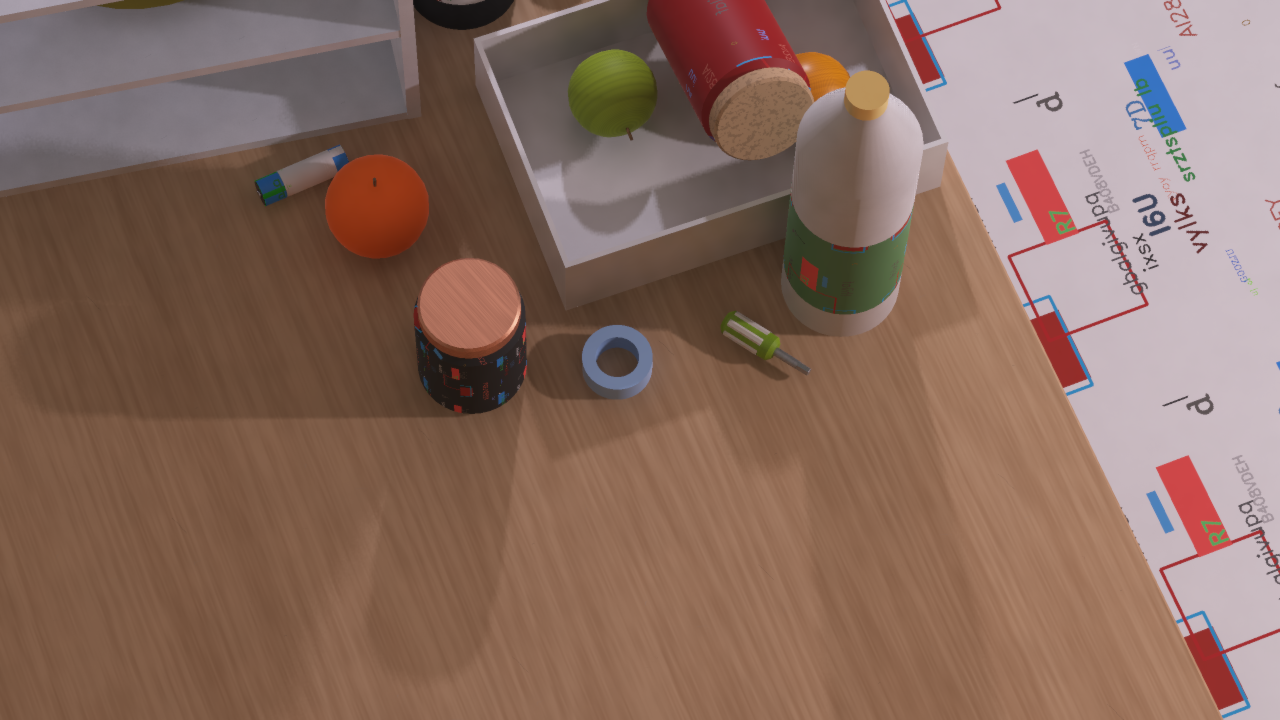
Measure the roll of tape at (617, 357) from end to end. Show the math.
True span ~ 5.6 cm
Edges: (617, 325), (617, 399)
Apparent span = 399 - 325 = 74 px
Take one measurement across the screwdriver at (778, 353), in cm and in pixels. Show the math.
True span ~ 7.4 cm
Edges: (724, 319), (809, 372)
Apparent span = sqrt((809 - 724)**2 + (372 - 319)**2) = 100 px
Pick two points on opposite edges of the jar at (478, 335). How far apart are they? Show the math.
True span ~ 7.8 cm
Edges: (415, 337), (525, 334)
Apparent span = sqrt((525 - 415)**2 + (337 - 334)**2) = 110 px
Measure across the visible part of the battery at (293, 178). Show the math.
True span ~ 7.1 cm
Edges: (258, 194), (346, 156)
Apparent span = sqrt((346 - 258)**2 + (194 - 156)**2) = 96 px
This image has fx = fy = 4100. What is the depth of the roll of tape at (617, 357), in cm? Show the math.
Depth = focal length * true span / apparent span = 4100 * 5.6 / 74 = 310.3 cm
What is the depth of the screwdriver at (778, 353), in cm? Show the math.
Depth = focal length * true span / apparent span = 4100 * 7.4 / 100 = 303.4 cm
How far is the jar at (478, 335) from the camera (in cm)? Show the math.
Depth = focal length * true span / apparent span = 4100 * 7.8 / 110 = 290.7 cm
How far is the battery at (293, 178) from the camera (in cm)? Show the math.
Depth = focal length * true span / apparent span = 4100 * 7.1 / 96 = 303.2 cm
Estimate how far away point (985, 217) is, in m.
3.762
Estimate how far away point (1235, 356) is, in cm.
371.0
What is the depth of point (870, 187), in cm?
282.0
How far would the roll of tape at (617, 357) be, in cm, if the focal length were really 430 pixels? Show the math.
Depth = focal length * true span / apparent span = 430 * 5.6 / 74 = 32.5 cm
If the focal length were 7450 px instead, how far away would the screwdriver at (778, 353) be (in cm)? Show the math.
Depth = focal length * true span / apparent span = 7450 * 7.4 / 100 = 551.3 cm
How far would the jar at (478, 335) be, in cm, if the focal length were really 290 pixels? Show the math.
Depth = focal length * true span / apparent span = 290 * 7.8 / 110 = 20.6 cm
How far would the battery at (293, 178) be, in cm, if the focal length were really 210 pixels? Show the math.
Depth = focal length * true span / apparent span = 210 * 7.1 / 96 = 15.5 cm
